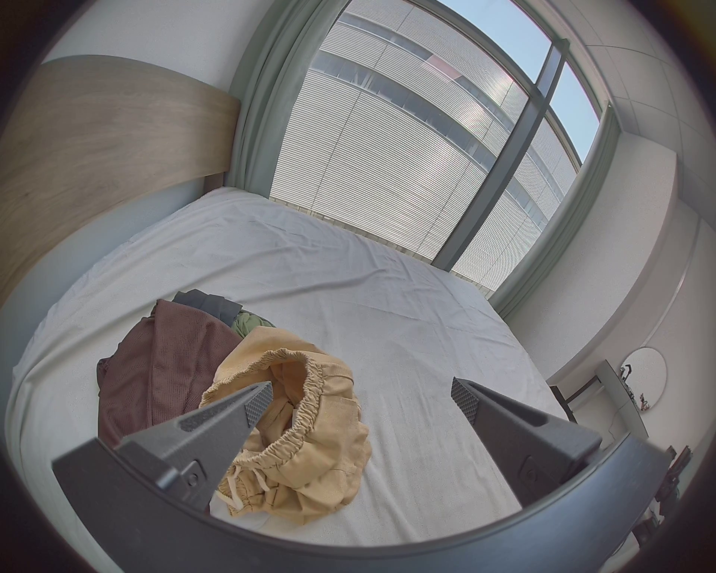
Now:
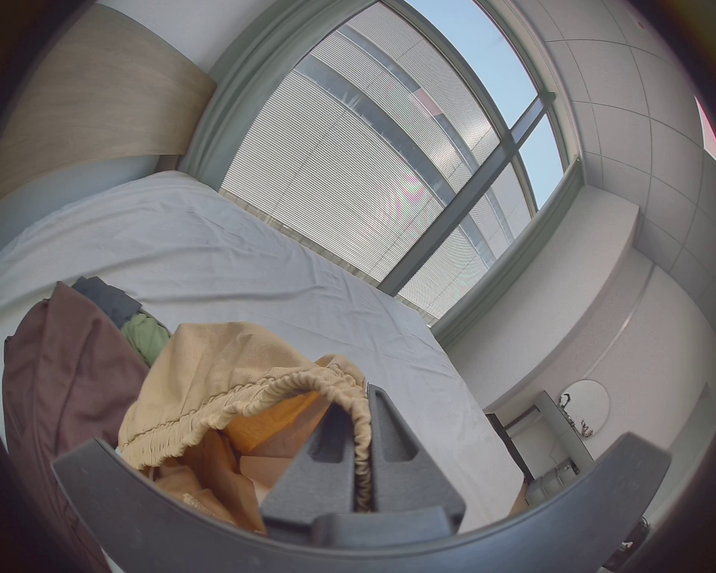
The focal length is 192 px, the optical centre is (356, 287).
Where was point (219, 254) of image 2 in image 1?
[290, 253]
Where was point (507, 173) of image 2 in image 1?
[543, 128]
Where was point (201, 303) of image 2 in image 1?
[288, 297]
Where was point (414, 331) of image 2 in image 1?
[473, 304]
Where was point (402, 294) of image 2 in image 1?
[455, 269]
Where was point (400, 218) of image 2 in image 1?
[444, 192]
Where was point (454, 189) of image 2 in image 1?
[492, 151]
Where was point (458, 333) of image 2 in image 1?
[518, 302]
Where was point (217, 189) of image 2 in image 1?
[267, 196]
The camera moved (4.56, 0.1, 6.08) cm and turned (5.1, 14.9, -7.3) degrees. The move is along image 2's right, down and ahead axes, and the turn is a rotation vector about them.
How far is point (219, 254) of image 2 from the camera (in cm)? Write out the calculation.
In image 1: (290, 253)
Lens distortion: too large to triangulate
Depth by eye ≈ 51.3 cm
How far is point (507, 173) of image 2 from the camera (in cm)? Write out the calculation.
In image 1: (543, 128)
Lens distortion: too large to triangulate
Depth by eye ≈ 122.8 cm
